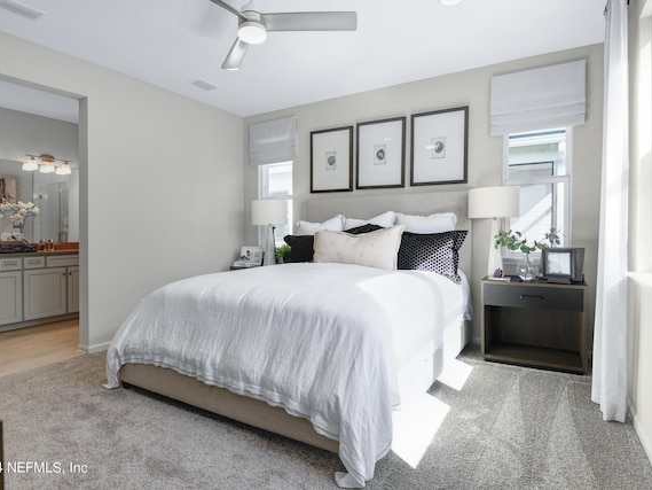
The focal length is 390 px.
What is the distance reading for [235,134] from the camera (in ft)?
16.8

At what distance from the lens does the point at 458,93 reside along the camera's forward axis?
377cm

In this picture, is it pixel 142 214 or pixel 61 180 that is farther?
pixel 61 180

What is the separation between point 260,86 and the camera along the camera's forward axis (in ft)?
13.6

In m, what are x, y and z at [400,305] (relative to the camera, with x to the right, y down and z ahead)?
(0.40, 0.32, 2.11)

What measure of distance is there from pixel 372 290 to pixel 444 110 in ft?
8.09

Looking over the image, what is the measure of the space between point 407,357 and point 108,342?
9.74 feet

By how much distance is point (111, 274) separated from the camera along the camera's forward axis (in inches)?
147

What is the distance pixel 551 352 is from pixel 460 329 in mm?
754

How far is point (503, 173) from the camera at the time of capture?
140 inches

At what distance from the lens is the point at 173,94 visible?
4300 millimetres

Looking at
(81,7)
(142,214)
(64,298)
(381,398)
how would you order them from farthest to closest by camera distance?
(64,298) > (142,214) > (81,7) > (381,398)

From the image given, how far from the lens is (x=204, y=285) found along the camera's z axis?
2.38 m

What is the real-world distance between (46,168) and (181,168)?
2.09m

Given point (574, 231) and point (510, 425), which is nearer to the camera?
point (510, 425)

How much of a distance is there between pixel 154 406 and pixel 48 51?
2995mm

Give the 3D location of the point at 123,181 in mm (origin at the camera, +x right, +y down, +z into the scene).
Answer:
(-1954, -608, 3816)

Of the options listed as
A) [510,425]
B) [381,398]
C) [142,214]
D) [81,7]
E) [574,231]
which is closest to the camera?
[381,398]

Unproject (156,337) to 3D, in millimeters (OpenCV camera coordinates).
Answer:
(-1001, 548, 2337)

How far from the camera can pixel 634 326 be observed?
7.13 ft

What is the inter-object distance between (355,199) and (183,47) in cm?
211

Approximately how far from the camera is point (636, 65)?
2271mm

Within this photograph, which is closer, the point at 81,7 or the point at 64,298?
the point at 81,7
